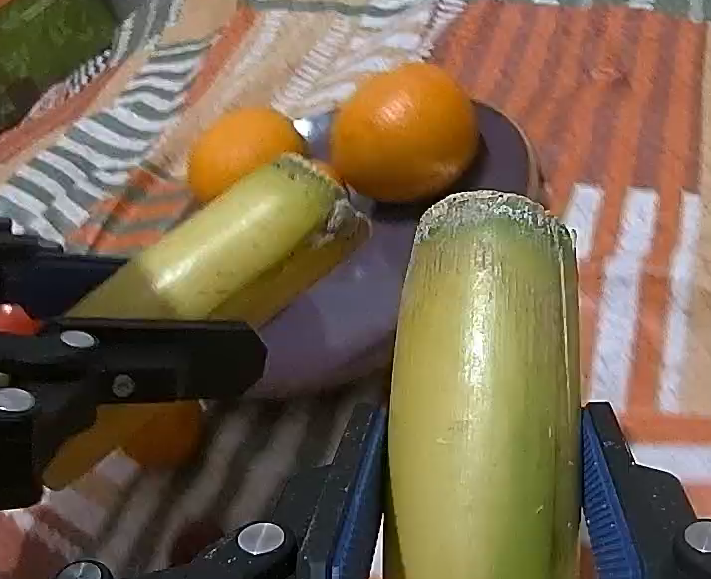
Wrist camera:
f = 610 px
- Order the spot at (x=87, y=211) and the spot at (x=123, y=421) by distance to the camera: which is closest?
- the spot at (x=123, y=421)
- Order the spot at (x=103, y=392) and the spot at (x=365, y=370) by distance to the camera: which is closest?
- the spot at (x=103, y=392)
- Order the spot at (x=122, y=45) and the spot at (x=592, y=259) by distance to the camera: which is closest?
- the spot at (x=592, y=259)
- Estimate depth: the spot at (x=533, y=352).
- 10.1 cm
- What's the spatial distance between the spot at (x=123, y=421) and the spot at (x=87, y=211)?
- 29.7 cm
